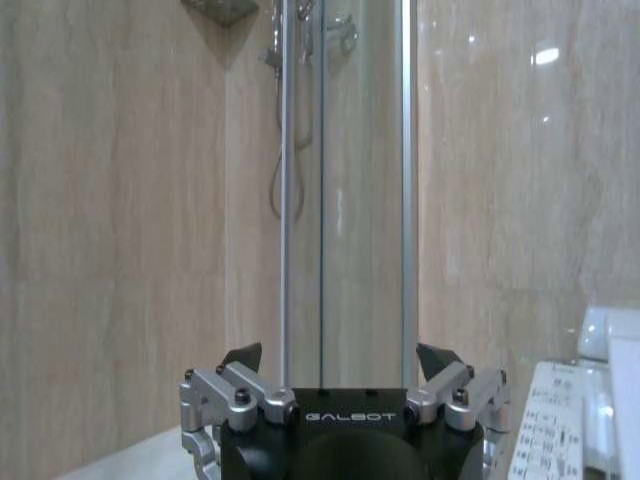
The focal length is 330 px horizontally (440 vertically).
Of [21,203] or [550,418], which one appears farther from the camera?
[21,203]

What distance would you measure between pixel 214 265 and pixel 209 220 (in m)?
0.144

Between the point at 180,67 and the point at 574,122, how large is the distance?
50.46 inches

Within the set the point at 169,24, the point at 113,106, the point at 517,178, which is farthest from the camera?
the point at 169,24

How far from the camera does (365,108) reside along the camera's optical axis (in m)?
1.013

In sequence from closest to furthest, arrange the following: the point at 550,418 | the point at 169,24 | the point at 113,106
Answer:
the point at 550,418
the point at 113,106
the point at 169,24

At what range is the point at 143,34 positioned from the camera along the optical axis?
1.165 metres

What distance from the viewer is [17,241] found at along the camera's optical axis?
0.894 metres

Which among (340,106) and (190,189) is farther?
(190,189)

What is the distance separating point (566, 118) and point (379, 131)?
456mm

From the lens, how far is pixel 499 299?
76.7 centimetres

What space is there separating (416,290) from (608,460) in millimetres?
535

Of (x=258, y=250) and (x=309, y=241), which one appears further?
(x=258, y=250)

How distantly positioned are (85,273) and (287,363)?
0.808 meters

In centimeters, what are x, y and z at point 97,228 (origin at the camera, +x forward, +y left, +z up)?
(104.7, 73.4, 3.8)

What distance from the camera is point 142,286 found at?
3.801 ft

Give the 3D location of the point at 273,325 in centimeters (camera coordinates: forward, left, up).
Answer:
(121.4, 18.9, -22.7)

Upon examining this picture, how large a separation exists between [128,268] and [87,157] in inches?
11.63

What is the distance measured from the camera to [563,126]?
0.700 meters

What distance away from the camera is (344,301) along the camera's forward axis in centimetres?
103.9

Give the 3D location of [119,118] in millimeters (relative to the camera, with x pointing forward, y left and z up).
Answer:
(1103, 698, 321)

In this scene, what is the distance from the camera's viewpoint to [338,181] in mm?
1065

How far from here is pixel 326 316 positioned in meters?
1.078
